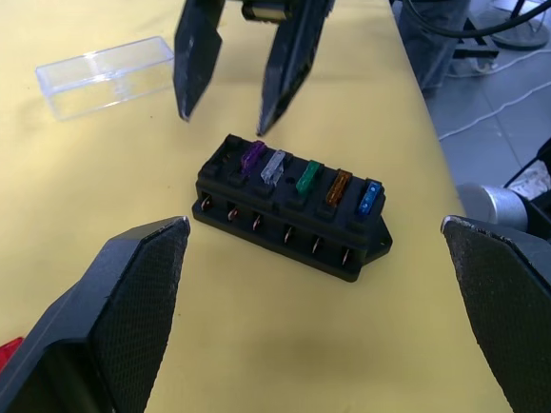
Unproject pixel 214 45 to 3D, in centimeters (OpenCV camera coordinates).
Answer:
(-3.3, -8.8, 20.1)

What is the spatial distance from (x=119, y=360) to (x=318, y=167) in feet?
0.472

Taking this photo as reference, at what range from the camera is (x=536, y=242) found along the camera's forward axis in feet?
0.245

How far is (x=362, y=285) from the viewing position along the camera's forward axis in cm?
19.0

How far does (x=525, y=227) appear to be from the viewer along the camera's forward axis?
15.34 inches

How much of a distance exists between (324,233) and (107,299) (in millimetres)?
127

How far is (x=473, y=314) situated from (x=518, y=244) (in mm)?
22

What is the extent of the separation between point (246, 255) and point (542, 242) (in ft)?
0.486

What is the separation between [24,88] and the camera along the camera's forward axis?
26.7 cm

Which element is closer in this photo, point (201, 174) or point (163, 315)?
point (163, 315)

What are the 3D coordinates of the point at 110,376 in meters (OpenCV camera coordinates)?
(-0.027, 0.028, 0.062)

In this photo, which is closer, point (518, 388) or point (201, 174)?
point (518, 388)

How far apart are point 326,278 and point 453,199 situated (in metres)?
0.096

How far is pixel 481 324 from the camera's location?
8.4cm

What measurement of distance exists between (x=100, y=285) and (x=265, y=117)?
0.431ft

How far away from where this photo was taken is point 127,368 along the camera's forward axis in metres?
0.067

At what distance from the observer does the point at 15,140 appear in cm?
23.9

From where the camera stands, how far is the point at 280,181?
0.630ft

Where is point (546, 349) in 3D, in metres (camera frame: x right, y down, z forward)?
(0.047, 0.025, 0.063)

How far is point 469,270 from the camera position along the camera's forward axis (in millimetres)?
90

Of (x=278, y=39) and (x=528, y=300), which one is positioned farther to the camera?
(x=278, y=39)
